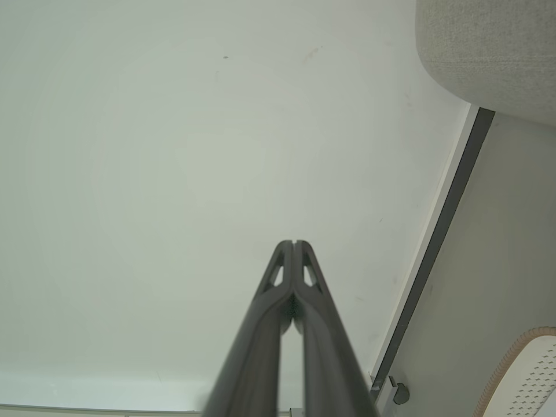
**Question:** please estimate depth for the spot at 452,147
[millimetres] Reply in plain English.
**Answer:** It's 642mm away.

**Question:** Give the 3D distance separating the spot at 226,94 and the spot at 325,71. [millimetres] Reply in plain English.
**Answer:** Close to 203mm.

**Question:** Find the depth of the spot at 325,71. [millimetres] Reply in plain English.
**Answer:** That's 577mm.

**Question:** Check which of the spot at 480,124 and the spot at 390,301 is farther from the camera. Reply in plain English.
**Answer:** I'd go with the spot at 390,301.

**Question:** Does the spot at 226,94 lie farther from the camera than the spot at 516,373?
**Answer:** Yes

